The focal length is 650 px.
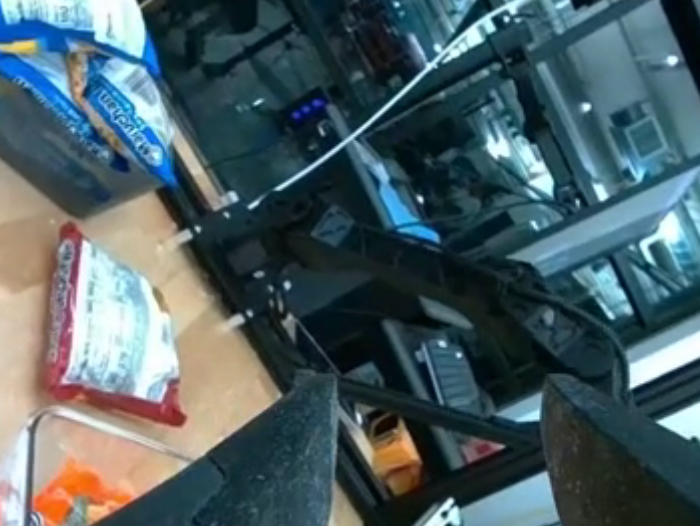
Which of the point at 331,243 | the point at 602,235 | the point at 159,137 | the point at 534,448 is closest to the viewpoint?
the point at 159,137

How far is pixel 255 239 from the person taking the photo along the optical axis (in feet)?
2.386

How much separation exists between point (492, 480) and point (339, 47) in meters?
2.905

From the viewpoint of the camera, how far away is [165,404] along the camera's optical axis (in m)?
0.485

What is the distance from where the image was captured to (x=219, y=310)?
715 mm

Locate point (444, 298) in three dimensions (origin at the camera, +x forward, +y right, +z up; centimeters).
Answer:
(58.0, 8.5, -3.2)

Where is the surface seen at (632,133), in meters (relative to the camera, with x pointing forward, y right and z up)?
(3.382, 1.496, 0.683)

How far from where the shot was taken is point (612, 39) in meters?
3.280

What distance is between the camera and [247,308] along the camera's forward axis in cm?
73.3

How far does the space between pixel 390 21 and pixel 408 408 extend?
9.463 ft

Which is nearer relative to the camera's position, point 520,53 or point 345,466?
point 345,466

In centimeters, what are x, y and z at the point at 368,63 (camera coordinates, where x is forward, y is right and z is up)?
(332.5, 9.6, 101.0)

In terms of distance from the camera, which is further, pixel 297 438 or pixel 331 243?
pixel 331 243

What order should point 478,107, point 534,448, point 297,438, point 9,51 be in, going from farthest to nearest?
point 478,107
point 534,448
point 9,51
point 297,438

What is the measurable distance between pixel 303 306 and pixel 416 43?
2410mm

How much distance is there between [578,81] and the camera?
3.354 metres

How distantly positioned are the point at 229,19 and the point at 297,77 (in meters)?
0.426

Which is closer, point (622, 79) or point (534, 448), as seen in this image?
point (534, 448)

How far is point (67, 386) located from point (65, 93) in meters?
0.210

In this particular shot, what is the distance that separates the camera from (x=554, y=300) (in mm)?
517

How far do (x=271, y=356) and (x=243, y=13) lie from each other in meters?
2.854

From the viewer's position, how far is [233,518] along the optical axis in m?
0.060

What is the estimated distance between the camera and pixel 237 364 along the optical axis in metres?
0.691
